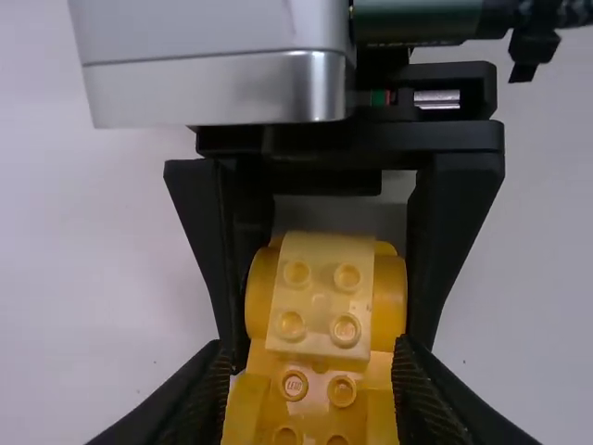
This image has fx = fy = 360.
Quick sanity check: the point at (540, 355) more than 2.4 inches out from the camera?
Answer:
Yes
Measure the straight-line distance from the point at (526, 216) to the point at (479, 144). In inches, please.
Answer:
3.5 inches
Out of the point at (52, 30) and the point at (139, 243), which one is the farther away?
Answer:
The point at (52, 30)
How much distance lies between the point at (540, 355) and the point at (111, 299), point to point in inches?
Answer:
7.2 inches
